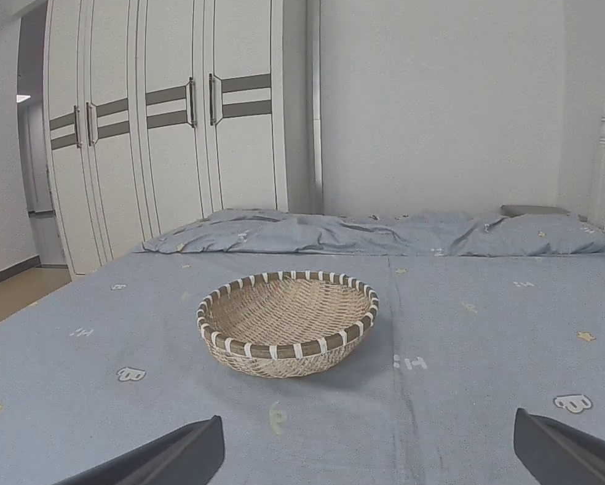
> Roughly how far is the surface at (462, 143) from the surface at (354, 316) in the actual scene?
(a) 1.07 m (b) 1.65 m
b
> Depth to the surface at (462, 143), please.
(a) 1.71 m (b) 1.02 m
a
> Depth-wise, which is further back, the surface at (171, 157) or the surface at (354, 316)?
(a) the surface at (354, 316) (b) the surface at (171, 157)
b
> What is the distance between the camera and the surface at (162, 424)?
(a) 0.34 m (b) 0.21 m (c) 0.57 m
a
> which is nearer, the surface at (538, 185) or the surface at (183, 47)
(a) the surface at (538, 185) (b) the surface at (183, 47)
b
